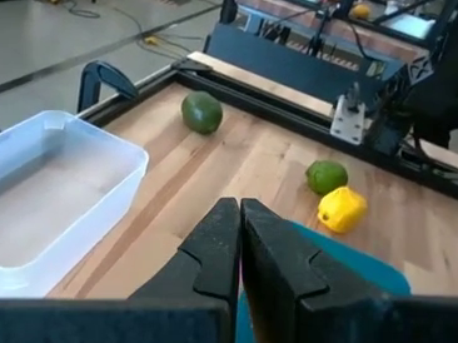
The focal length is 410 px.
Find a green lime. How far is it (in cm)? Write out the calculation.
Location: (325, 174)
Edge pixels: (308, 183), (343, 167)
Size in pixels = sqrt((343 - 308)^2 + (183 - 167)^2) = 38 px
Real size: about 5.0 cm
Depth = focal length * real size / size in pixels = 410 * 5.0 / 38 = 53.9 cm
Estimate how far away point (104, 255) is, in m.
0.371
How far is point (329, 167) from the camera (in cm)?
52.9
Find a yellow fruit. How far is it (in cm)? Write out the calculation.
Location: (343, 205)
Edge pixels: (325, 225), (357, 193)
Size in pixels = sqrt((357 - 325)^2 + (225 - 193)^2) = 45 px
Real size: about 5.4 cm
Depth = focal length * real size / size in pixels = 410 * 5.4 / 45 = 49.2 cm
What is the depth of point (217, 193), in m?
0.489
